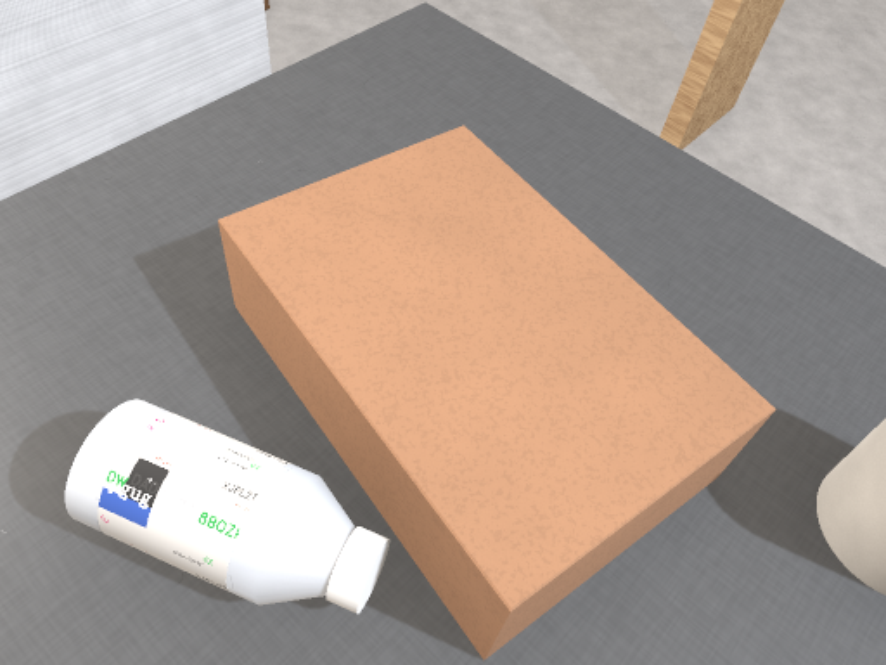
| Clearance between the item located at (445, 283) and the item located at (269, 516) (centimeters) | 1.0 cm |
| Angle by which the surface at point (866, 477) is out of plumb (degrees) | 1° |
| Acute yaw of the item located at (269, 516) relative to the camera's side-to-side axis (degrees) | 22° |
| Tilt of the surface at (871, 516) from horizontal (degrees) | 89° |
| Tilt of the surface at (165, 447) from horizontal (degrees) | 9° |
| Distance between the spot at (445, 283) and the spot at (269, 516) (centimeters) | 12.7 cm |
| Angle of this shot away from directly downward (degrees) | 38° |
